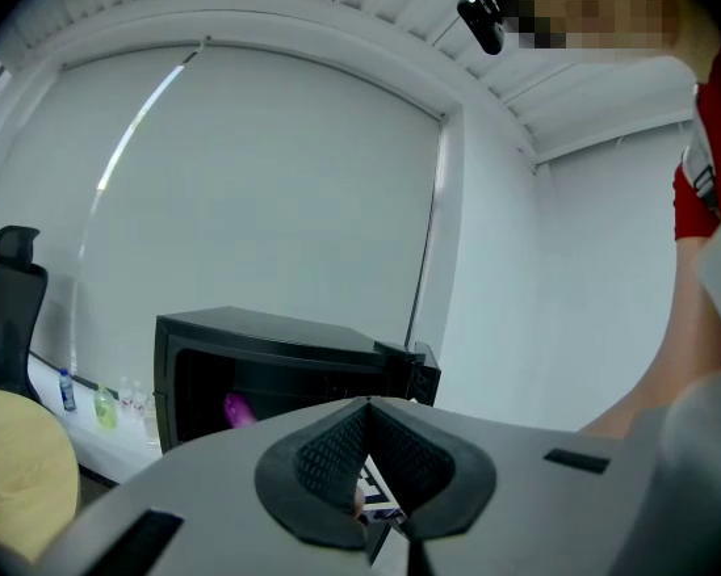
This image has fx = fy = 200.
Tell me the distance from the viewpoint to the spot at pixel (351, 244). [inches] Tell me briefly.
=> It's roughly 36.6 inches from the lens.
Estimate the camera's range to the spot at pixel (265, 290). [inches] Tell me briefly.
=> 31.0 inches from the camera.
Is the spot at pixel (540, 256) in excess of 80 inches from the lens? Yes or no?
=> no
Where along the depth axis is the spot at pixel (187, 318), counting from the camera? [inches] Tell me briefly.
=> Close to 9.0 inches.
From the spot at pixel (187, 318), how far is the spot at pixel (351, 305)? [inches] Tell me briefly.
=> I get 28.7 inches.
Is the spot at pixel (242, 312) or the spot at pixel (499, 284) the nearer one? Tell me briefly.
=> Looks like the spot at pixel (242, 312).
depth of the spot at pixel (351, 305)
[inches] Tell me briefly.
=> Approximately 36.5 inches.
